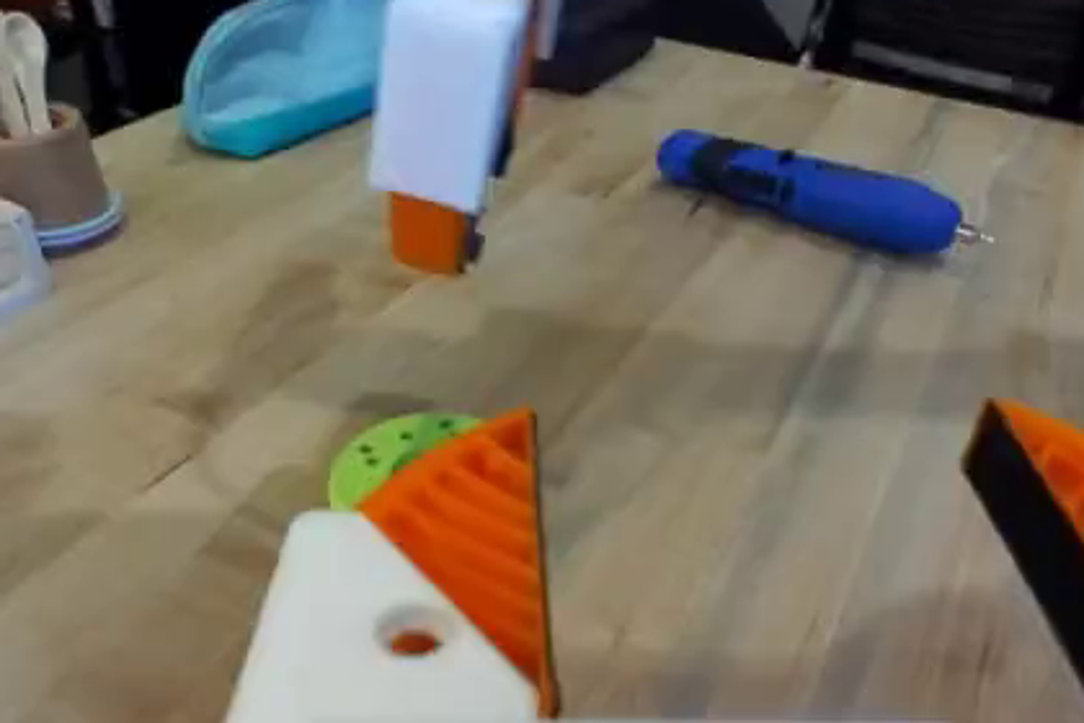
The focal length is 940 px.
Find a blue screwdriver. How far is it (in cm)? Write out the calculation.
Position in the image: (809, 189)
Opposite edges: (656, 155), (989, 239)
Apparent size = √((989 − 656)² + (239 − 155)²) = 343 px
True size ≈ 23.1 cm
Depth = focal length × true size / apparent size = 940 × 23.1 / 343 = 63.3 cm
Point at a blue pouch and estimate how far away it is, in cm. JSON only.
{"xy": [285, 58], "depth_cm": 68.6}
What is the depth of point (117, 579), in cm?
36.7
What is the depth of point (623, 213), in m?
0.640
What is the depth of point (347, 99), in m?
0.724
